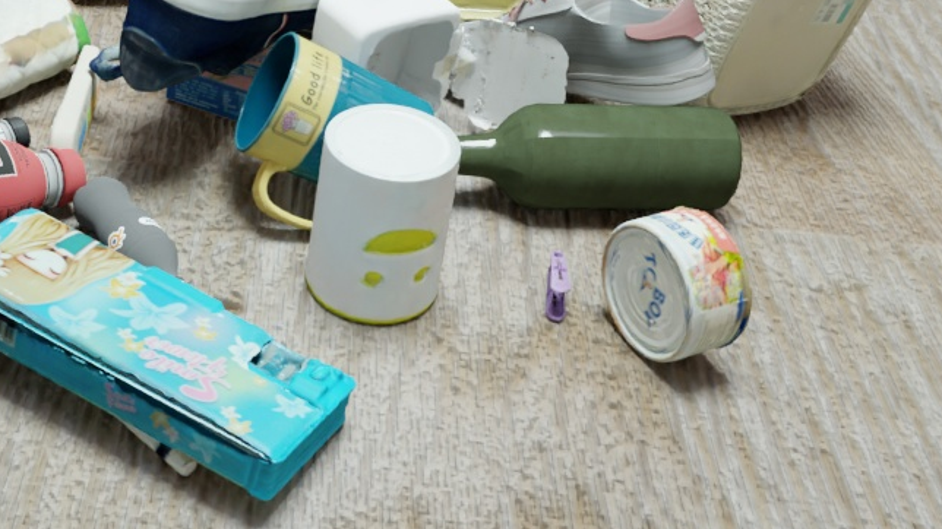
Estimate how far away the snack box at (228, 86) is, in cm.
101.2
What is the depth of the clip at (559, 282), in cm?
82.8
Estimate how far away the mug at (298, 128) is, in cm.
86.6
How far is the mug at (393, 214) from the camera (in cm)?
79.9
